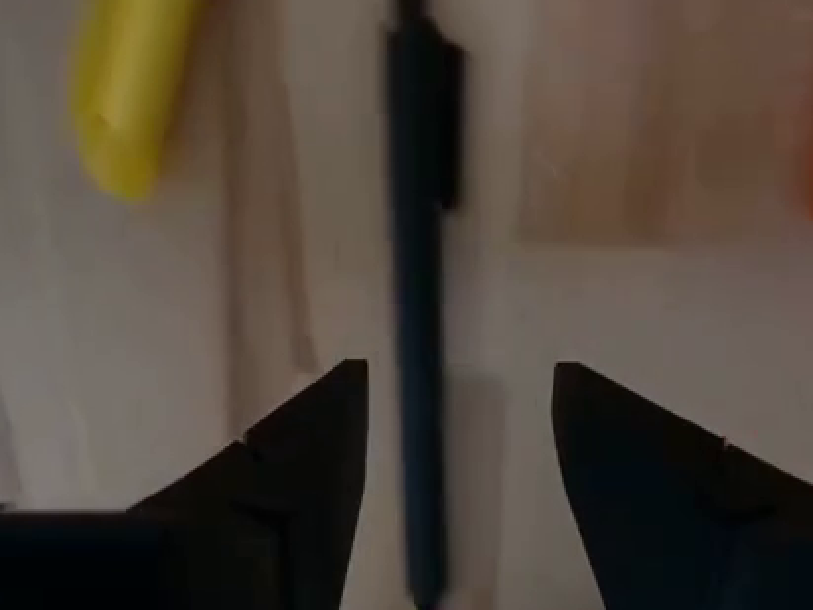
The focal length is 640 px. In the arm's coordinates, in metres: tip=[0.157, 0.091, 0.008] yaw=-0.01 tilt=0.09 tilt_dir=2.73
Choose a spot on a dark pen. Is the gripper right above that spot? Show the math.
Dark pen: at (415, 222)
Going straight down, the gripper lands at: (473, 338)
Offset right in the picture ≈ -0.012 m
Offset up in the picture ≈ 0.025 m
Picture right, in the arm's axes = (cos(yaw), sin(yaw)) = (cos(-0.01), sin(-0.01)) = (1.000, -0.010)
Picture up, in the arm's axes = (-sin(yaw), cos(yaw)) = (0.010, 1.000)
Move = offset right * picture right + offset up * picture up = -0.012 * (1.000, -0.010) + 0.025 * (0.010, 1.000) = (-0.012, 0.025) m
Goal = tip + move = (0.157, 0.091) + (-0.012, 0.025) = (0.145, 0.116) m
Distance to move = sqrt((-0.012)^2 + 0.025^2) = 0.028 m
Lined up (within 0.02 m)? 0.028 >= 0.02, so no
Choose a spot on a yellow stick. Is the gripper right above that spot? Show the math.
Yellow stick: at (143, 54)
Going straight down, the gripper lands at: (473, 338)
Offset right in the picture ≈ -0.057 m
Offset up in the picture ≈ 0.056 m
Picture right, in the arm's axes = (cos(yaw), sin(yaw)) = (cos(-0.01), sin(-0.01)) = (1.000, -0.010)
Picture up, in the arm's axes = (-sin(yaw), cos(yaw)) = (0.010, 1.000)
Move = offset right * picture right + offset up * picture up = -0.057 * (1.000, -0.010) + 0.056 * (0.010, 1.000) = (-0.056, 0.057) m
Goal = tip + move = (0.157, 0.091) + (-0.056, 0.057) = (0.101, 0.148) m
Distance to move = sqrt((-0.056)^2 + 0.057^2) = 0.080 m
Lined up (within 0.02 m)? 0.080 >= 0.02, so no
